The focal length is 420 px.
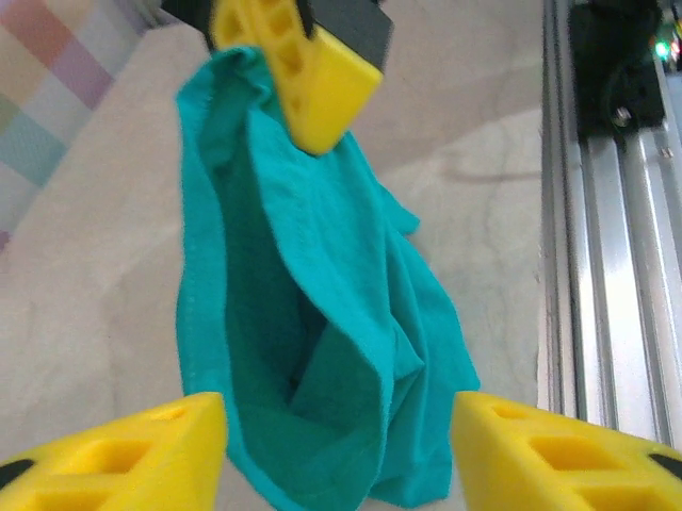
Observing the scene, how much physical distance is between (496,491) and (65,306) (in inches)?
22.01

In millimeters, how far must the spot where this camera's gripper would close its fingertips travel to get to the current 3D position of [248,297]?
84

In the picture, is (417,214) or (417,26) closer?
(417,214)

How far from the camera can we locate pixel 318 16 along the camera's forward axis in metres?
0.129

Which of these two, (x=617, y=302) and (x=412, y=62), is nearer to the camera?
(x=617, y=302)

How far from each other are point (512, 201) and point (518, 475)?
366mm

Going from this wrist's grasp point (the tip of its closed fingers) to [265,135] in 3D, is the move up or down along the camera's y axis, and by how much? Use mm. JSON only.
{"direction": "up", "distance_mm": 75}

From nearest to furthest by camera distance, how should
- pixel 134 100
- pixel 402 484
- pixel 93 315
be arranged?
pixel 402 484 < pixel 93 315 < pixel 134 100

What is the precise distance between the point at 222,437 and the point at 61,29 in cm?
84.6

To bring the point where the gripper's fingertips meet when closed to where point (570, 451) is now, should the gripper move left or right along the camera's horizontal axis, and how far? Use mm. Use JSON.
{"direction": "right", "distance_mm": 40}

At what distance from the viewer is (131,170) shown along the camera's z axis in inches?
23.58

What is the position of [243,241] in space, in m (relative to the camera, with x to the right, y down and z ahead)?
(-0.034, -0.006, 0.158)

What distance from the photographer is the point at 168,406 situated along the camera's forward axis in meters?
0.083

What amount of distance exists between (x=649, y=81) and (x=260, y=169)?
0.440 m

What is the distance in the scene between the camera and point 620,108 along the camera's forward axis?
390 mm

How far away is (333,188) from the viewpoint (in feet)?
0.516

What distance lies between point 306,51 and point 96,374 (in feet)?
1.420

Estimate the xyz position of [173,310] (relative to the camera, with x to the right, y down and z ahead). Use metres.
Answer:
(-0.174, 0.058, 0.449)

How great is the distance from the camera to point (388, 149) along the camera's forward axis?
0.469m

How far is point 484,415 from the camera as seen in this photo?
0.252 feet

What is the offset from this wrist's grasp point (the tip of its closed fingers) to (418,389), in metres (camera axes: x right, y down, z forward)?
(0.048, 0.042, 0.150)

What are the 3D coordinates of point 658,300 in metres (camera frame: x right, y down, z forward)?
(0.243, 0.033, 0.312)

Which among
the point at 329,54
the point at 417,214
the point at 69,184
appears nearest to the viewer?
the point at 329,54

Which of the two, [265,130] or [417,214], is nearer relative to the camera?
[265,130]

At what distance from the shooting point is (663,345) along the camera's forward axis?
29.7cm

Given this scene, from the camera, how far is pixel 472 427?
82 mm

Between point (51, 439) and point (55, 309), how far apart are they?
0.160m
